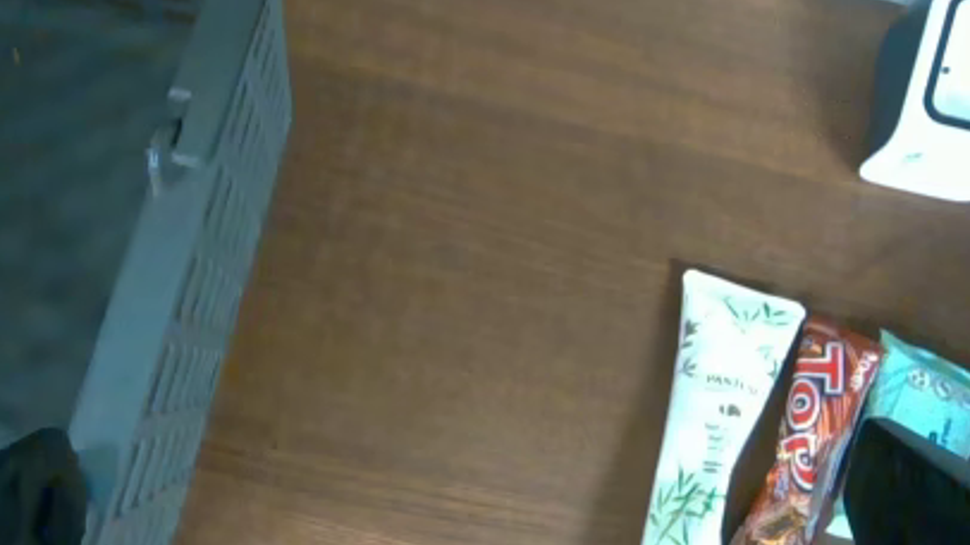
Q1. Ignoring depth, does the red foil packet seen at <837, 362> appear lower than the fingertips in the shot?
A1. nope

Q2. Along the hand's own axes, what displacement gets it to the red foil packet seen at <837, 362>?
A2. 22.3cm to the right, then 22.8cm down, then 31.0cm forward

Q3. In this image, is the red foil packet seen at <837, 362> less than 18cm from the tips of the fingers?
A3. nope

